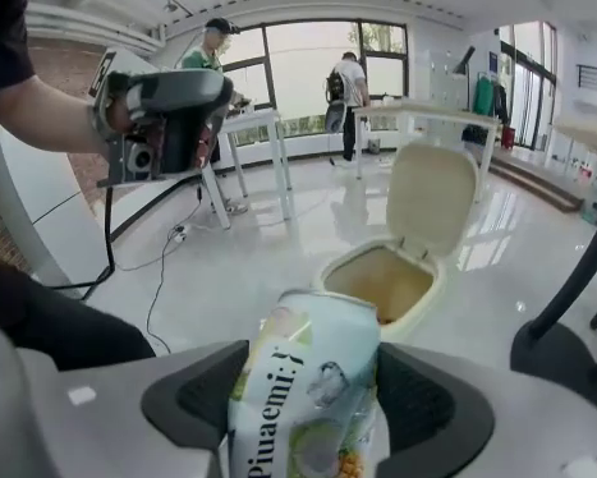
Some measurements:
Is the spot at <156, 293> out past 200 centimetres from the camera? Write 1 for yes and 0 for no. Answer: 0
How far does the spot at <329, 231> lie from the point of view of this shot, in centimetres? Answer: About 124 centimetres.
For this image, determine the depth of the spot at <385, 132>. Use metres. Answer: About 3.11 metres.
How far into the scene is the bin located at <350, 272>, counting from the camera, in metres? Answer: About 0.45 metres.
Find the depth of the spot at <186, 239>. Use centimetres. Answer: About 145 centimetres.
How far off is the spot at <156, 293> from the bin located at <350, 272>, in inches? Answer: About 45 inches.
